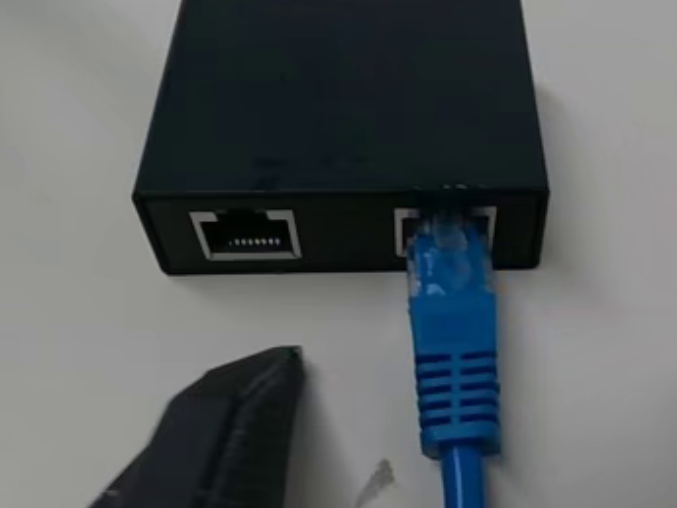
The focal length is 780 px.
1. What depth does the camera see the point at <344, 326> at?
115 mm
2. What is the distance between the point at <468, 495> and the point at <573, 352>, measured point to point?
29 mm
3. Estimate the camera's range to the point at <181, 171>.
110 mm
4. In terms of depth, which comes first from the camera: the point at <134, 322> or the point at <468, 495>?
The point at <468, 495>
